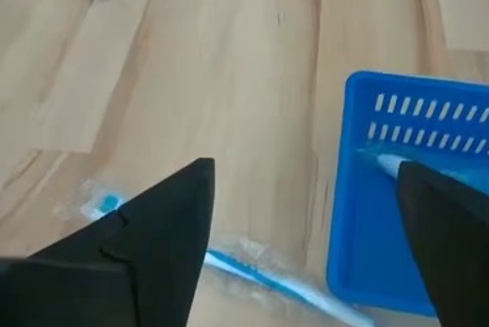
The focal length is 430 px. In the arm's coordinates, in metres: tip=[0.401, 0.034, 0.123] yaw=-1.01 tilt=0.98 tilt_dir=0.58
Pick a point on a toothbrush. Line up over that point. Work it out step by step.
Toothbrush: pixel (287, 285)
Going straight down, the gripper lands at: (304, 287)
Error right in the image ≈ -0.009 m
Error up in the image ≈ 0.001 m
Image right, in the arm's axes = (cos(yaw), sin(yaw)) = (cos(-1.01), sin(-1.01)) = (0.532, -0.847)
Image up, in the arm's axes = (-sin(yaw), cos(yaw)) = (0.847, 0.532)
Move = error right · image right + error up · image up = -0.009 · (0.532, -0.847) + 0.001 · (0.847, 0.532) = (-0.004, 0.008) m
Target = tip + move = (0.401, 0.034) + (-0.004, 0.008) = (0.397, 0.042) m
Distance to move = √((-0.004)² + 0.008²) = 0.009 m
Lined up before the move (within 0.02 m)? 0.009 < 0.02, so yes
